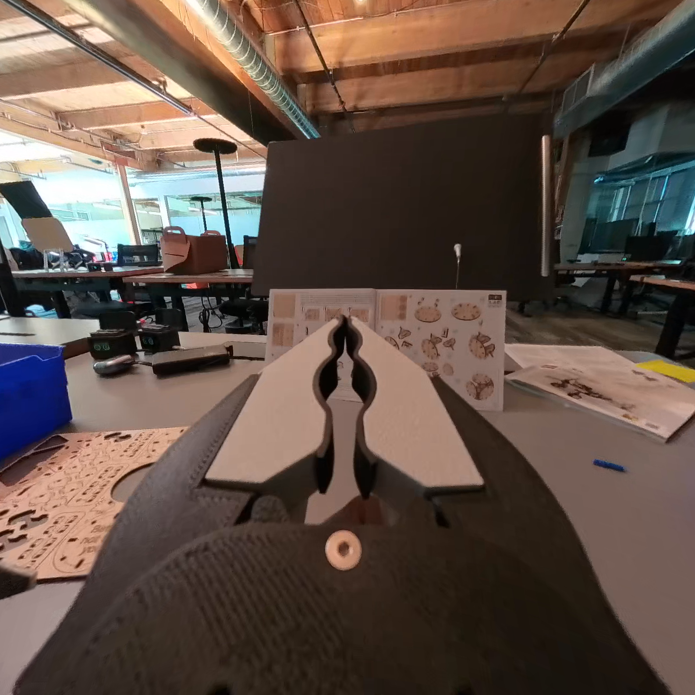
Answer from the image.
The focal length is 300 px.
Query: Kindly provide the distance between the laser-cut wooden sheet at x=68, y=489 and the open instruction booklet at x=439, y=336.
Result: 44.9 cm
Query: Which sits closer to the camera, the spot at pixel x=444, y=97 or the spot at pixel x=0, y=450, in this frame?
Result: the spot at pixel x=0, y=450
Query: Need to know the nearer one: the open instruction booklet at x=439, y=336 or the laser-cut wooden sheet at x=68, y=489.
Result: the laser-cut wooden sheet
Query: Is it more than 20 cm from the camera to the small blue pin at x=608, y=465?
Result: yes
